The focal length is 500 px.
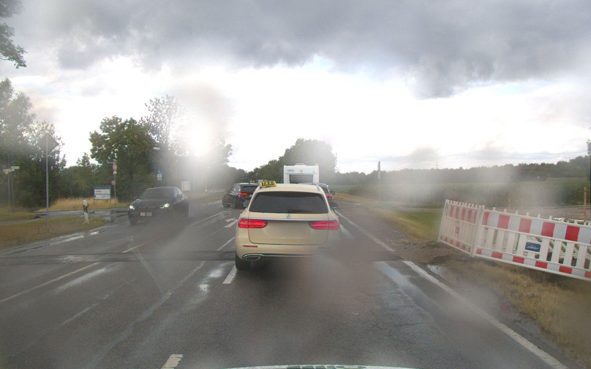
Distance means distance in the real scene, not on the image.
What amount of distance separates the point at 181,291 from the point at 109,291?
40.4 inches

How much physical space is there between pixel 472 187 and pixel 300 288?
38283 mm

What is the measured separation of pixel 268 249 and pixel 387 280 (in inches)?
75.6

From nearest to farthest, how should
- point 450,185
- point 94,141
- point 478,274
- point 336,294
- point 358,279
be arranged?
1. point 336,294
2. point 358,279
3. point 478,274
4. point 450,185
5. point 94,141

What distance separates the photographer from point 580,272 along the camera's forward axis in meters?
8.52

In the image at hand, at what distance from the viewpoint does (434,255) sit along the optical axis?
10532 mm

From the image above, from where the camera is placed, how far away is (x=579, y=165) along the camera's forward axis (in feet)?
56.4

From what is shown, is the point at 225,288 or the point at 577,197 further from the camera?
the point at 577,197

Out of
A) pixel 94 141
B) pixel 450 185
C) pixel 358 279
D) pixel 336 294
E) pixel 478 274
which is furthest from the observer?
pixel 94 141

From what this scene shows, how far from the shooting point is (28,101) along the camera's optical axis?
25.6 metres

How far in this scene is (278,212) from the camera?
7.77 m

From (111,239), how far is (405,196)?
34.9 m

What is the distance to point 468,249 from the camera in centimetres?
1004

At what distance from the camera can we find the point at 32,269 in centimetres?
927

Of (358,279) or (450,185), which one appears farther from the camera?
(450,185)

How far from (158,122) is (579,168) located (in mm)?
52031

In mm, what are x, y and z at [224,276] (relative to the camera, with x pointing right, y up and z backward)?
(-1210, -1455, -7954)

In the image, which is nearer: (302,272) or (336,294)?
(336,294)

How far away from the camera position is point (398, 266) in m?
9.10

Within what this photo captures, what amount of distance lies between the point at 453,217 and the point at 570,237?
2.88 m

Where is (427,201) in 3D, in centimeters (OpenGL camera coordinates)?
(1075, -162, -4199)

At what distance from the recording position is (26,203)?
5832 centimetres

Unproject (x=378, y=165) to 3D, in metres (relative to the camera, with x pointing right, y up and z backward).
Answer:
(5.13, 0.99, -32.54)
